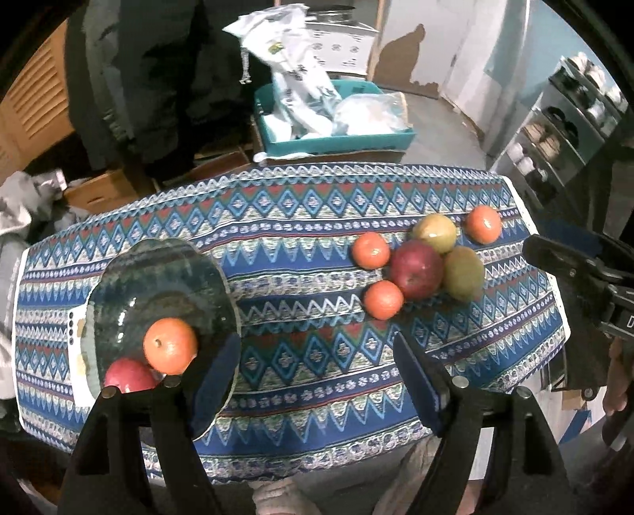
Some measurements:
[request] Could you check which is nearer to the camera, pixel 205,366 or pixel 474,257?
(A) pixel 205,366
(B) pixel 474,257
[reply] A
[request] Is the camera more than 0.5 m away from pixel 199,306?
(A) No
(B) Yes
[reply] A
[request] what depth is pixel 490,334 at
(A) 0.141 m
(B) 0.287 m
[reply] B
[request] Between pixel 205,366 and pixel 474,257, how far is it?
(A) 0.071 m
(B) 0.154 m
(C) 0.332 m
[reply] C
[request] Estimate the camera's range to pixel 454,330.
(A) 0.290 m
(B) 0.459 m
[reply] A
